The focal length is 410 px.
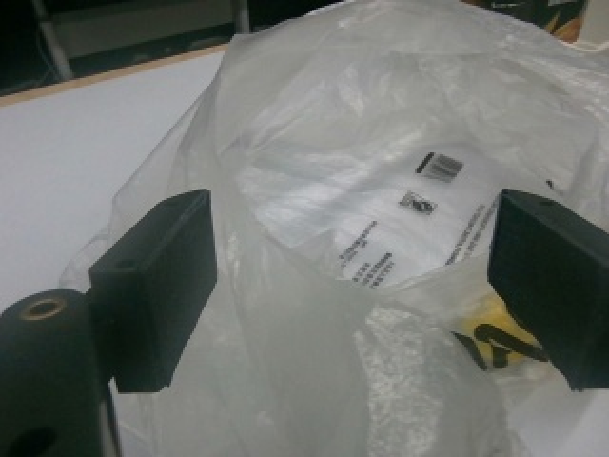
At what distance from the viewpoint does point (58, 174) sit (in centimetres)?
30.0

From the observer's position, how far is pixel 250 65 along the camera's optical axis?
0.677 ft

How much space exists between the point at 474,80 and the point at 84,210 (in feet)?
0.853

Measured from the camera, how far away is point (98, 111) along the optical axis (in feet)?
1.218

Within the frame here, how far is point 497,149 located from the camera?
26.5 centimetres

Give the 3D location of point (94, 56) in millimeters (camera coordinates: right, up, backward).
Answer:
(-786, 645, -1585)

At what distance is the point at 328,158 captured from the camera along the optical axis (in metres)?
0.302

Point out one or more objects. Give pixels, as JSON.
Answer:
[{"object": "clear plastic bag", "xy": [381, 237]}]

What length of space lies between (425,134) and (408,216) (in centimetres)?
9.4

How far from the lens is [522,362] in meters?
0.165

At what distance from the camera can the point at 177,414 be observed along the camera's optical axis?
171 millimetres

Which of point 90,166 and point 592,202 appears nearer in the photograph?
point 592,202

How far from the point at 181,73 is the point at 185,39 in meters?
1.510

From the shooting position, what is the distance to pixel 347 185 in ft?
0.947

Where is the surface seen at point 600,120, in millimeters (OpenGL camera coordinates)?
(152, 55, -203)

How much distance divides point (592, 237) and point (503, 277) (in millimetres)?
24

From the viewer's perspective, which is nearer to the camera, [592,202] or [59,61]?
[592,202]

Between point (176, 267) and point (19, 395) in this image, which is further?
point (176, 267)
